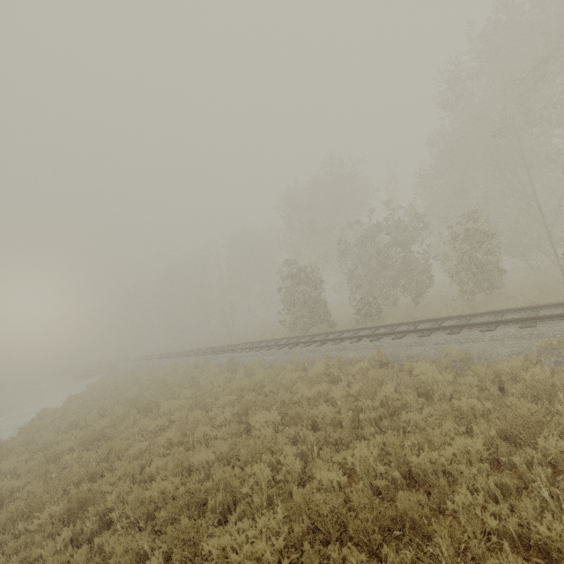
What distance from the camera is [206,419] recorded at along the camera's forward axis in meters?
8.38

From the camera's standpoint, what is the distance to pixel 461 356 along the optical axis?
319 inches

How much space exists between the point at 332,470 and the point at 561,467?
3232 mm

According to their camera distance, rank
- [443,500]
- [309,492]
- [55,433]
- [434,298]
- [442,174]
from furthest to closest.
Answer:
[442,174] → [434,298] → [55,433] → [309,492] → [443,500]

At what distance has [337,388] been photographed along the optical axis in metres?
8.47

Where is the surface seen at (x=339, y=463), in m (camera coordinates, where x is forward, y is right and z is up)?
(5.58, 1.14, -3.58)

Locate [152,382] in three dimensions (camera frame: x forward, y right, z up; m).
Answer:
(18.03, -8.25, -6.40)

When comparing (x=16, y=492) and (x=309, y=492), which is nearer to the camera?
(x=309, y=492)

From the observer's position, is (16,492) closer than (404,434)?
No

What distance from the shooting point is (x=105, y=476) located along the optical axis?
25.6 ft

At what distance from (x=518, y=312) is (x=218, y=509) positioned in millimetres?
10943

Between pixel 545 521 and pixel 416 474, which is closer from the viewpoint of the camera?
pixel 545 521

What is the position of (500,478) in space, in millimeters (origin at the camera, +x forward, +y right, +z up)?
(4004, 3109, -2784)

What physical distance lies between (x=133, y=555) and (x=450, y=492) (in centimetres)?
479

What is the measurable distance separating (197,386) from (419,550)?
41.3ft

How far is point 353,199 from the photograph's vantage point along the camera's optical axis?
3275 cm

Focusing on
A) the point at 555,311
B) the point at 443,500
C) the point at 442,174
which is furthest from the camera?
the point at 442,174

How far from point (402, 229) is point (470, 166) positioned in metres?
9.00

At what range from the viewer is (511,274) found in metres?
20.8

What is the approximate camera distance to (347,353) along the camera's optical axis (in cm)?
1152
